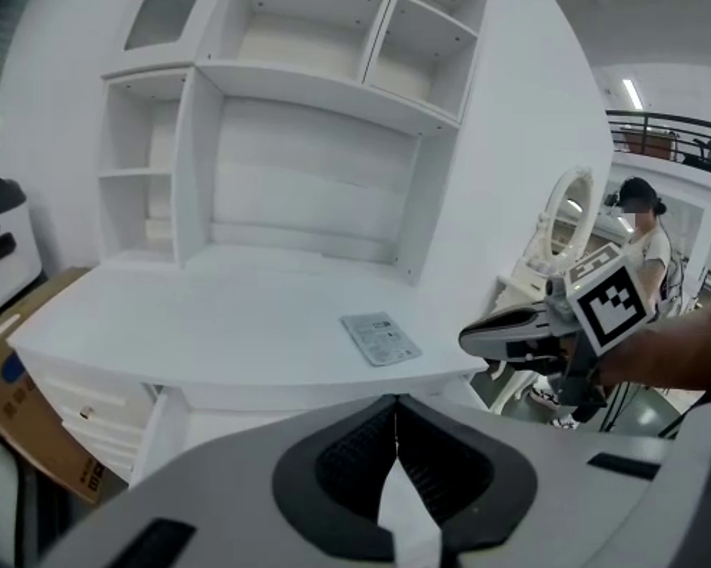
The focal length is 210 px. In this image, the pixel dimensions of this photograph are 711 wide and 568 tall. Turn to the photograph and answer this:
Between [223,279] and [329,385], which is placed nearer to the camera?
[329,385]

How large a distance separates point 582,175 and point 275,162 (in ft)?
5.696

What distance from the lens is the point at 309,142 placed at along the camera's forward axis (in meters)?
0.662

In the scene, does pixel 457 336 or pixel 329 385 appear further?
pixel 457 336

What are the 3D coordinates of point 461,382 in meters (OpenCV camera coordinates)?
(0.219, 0.212, 0.398)

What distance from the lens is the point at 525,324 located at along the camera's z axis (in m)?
0.179

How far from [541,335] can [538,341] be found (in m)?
0.010

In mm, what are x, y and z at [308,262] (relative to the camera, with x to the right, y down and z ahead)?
(-155, -70, 711)

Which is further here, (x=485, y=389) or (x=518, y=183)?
(x=485, y=389)

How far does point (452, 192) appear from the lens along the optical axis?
2.702 ft

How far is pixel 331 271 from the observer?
0.689m

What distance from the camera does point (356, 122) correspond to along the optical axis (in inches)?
25.65

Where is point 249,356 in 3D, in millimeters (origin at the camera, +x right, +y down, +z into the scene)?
(-166, 111, 318)

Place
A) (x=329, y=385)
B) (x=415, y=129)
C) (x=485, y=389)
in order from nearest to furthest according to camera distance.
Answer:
(x=329, y=385) → (x=415, y=129) → (x=485, y=389)

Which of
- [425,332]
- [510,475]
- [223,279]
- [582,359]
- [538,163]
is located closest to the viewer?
[510,475]

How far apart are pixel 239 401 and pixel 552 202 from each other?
5.362 ft

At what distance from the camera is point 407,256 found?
2.530ft

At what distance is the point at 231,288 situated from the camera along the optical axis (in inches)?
19.13

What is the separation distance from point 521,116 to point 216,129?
1261 mm

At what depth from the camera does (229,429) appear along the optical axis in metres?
0.314

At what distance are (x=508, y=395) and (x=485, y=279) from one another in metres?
0.693

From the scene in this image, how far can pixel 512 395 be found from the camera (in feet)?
3.762

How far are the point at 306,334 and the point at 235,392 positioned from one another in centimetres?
15.9
